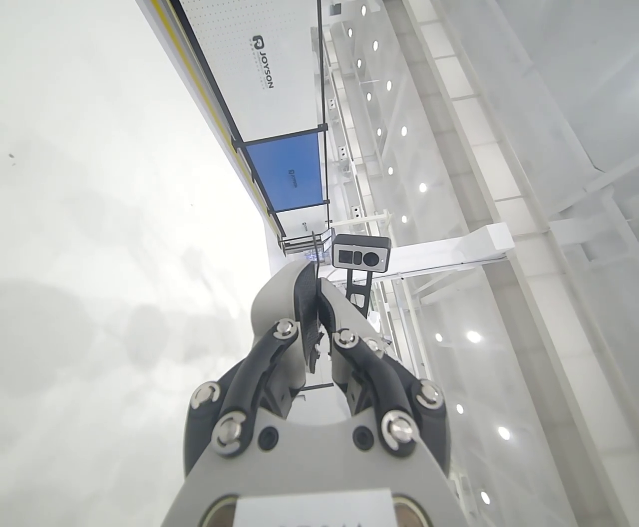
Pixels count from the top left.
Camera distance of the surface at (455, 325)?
3.81 m

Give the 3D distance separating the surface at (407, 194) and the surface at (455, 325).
2.64 m

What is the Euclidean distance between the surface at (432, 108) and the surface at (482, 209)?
1.98 m

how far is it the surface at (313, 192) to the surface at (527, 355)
3.38 m

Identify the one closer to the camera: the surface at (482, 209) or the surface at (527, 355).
the surface at (527, 355)

